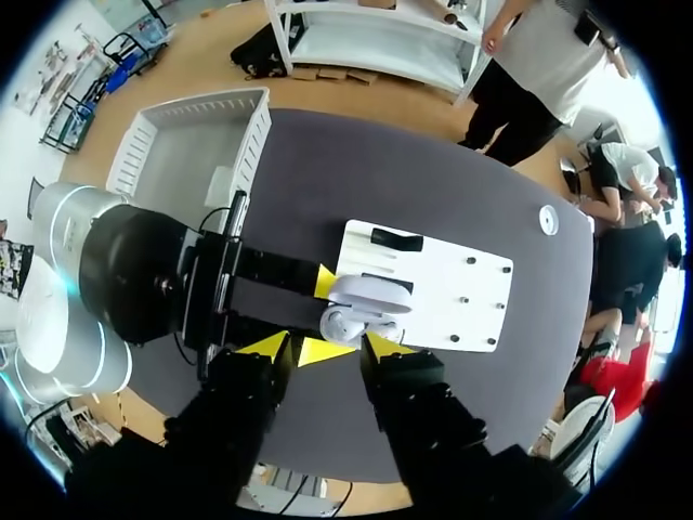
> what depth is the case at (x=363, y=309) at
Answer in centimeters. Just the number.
12.5
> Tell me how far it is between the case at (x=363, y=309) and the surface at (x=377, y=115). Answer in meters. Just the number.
1.301
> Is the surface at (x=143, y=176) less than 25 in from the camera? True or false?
true
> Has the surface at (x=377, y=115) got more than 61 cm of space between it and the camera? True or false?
true
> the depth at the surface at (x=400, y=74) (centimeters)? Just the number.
101.9
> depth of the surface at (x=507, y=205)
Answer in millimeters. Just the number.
320
